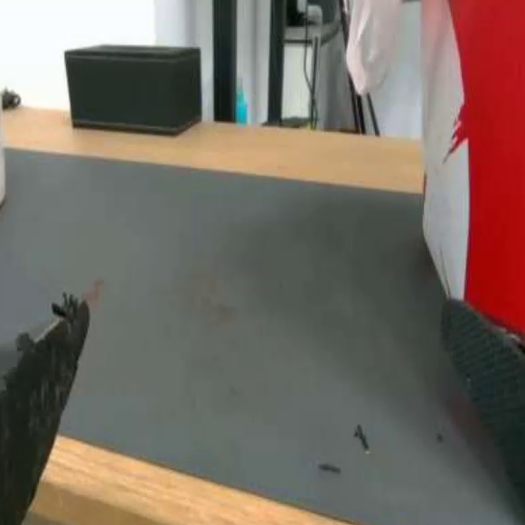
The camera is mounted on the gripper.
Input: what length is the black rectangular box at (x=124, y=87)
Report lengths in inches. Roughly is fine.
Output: 9 inches.
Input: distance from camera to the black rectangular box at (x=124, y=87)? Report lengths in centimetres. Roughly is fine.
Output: 72 centimetres.
